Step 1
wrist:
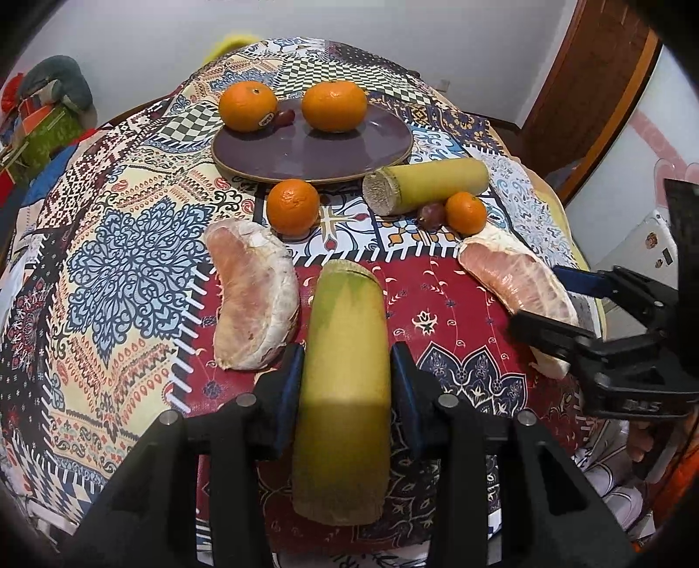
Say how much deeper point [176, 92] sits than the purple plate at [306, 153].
6.7 in
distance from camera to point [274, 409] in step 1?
3.0 in
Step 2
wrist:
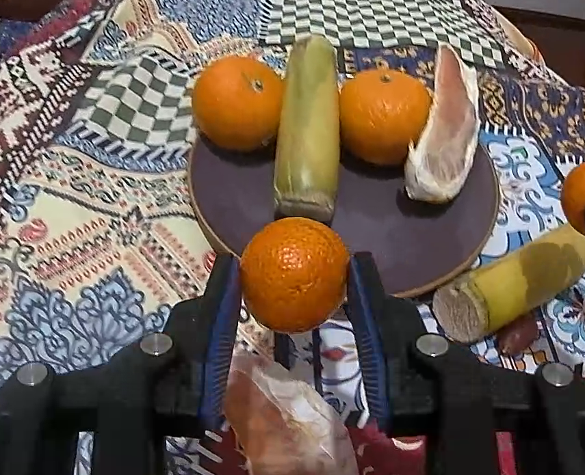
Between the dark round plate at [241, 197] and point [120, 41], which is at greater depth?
Point [120, 41]
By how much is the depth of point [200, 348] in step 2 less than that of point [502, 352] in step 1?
1.9 in
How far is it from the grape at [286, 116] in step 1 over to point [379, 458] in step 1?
12.0 in
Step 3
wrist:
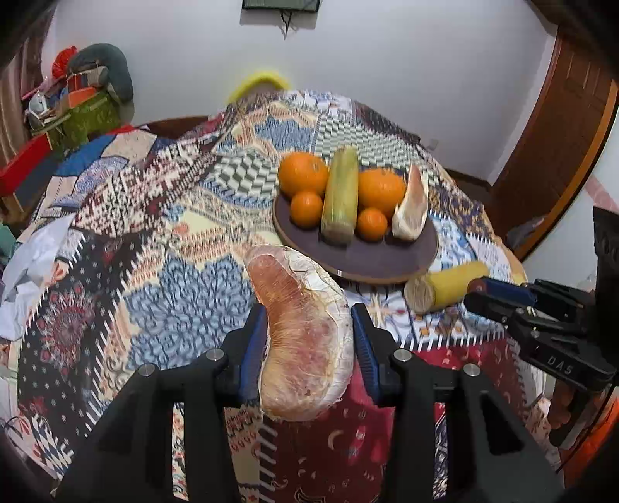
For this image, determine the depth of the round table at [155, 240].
7.2 in
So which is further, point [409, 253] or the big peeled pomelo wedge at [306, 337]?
Point [409, 253]
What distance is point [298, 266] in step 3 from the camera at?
5.0 in
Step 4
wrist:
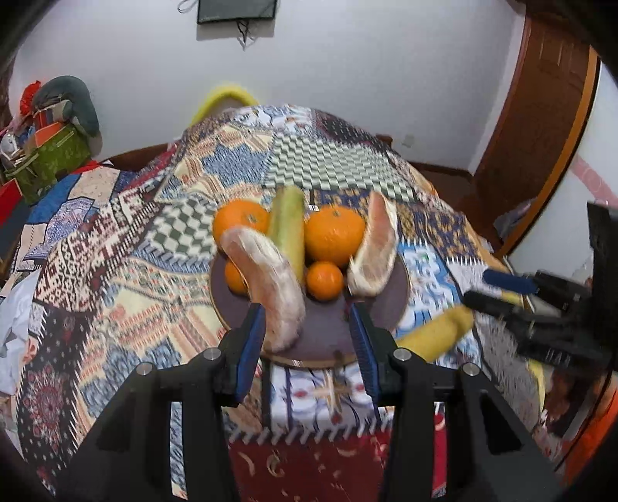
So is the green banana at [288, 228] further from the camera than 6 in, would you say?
Yes
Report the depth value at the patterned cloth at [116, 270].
7.3 in
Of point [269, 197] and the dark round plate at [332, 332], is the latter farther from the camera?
No
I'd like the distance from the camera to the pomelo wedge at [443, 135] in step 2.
9.3 in
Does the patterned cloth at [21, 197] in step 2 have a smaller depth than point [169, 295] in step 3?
No
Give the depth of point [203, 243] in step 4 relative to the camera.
9.9 in
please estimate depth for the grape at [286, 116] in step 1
9.7 in
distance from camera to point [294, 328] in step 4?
6.0 in
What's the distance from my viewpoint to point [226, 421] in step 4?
5.1 in
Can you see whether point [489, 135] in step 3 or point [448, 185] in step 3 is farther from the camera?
Point [489, 135] in step 3
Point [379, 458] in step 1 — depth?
3.2 in
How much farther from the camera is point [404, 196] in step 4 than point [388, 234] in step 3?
4.9 in
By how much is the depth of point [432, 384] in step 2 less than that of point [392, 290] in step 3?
5.6 in
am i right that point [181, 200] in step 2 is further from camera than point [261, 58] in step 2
No
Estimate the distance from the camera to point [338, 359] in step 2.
7.9 in
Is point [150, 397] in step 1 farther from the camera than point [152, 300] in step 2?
No
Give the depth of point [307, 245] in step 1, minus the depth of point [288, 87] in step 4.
-37.6 in
